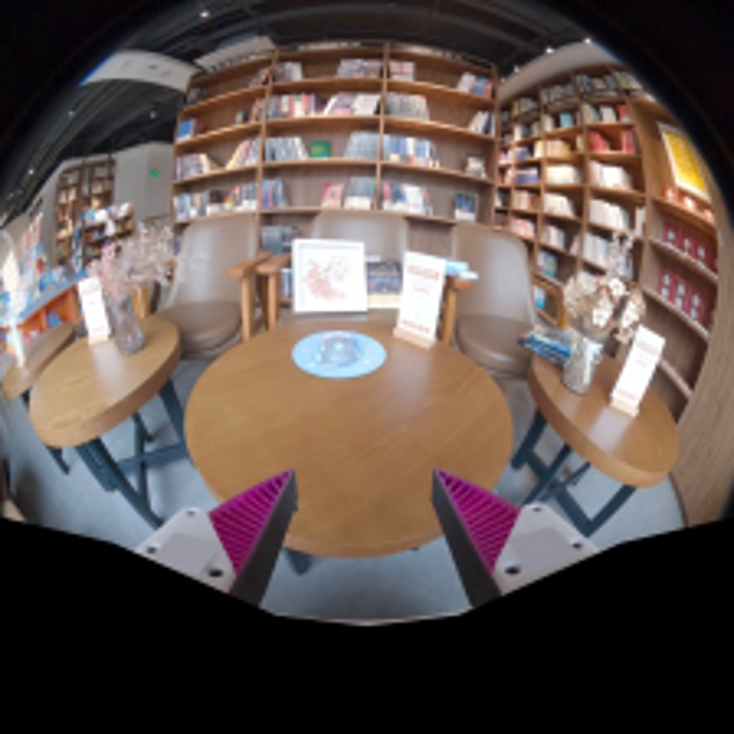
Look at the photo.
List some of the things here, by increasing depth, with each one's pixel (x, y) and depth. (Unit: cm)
1. round wooden side table: [365, 457], 38.4 cm
2. glass vase: [584, 358], 51.3 cm
3. blue round placemat: [335, 355], 57.7 cm
4. white sign stand: [424, 276], 62.3 cm
5. white picture frame: [326, 273], 106.3 cm
6. book: [385, 280], 115.4 cm
7. brown leather chair: [211, 299], 118.5 cm
8. brown leather chair: [381, 234], 119.1 cm
9. brown leather chair: [496, 309], 124.5 cm
10. book: [319, 149], 167.8 cm
11. book: [466, 204], 187.9 cm
12. book: [332, 191], 195.4 cm

